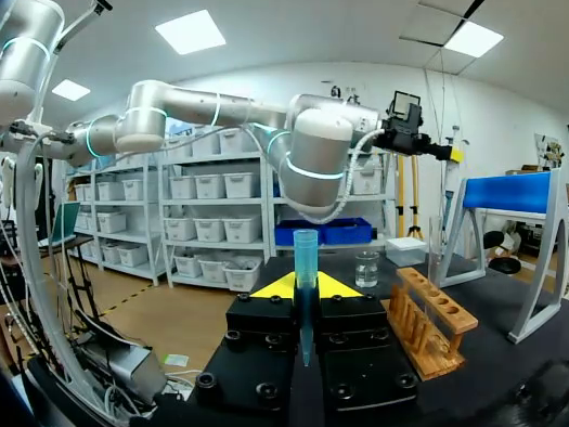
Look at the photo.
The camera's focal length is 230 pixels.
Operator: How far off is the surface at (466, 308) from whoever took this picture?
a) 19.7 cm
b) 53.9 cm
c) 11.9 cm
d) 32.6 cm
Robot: d) 32.6 cm
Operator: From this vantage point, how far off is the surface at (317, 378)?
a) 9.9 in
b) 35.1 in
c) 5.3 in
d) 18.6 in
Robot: a) 9.9 in
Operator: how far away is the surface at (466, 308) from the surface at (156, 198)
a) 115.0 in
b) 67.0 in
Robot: a) 115.0 in
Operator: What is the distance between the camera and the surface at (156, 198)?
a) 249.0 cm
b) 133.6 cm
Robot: a) 249.0 cm
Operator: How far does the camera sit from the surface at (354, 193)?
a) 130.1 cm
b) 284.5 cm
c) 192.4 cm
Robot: c) 192.4 cm
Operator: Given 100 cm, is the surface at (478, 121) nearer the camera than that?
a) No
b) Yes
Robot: a) No
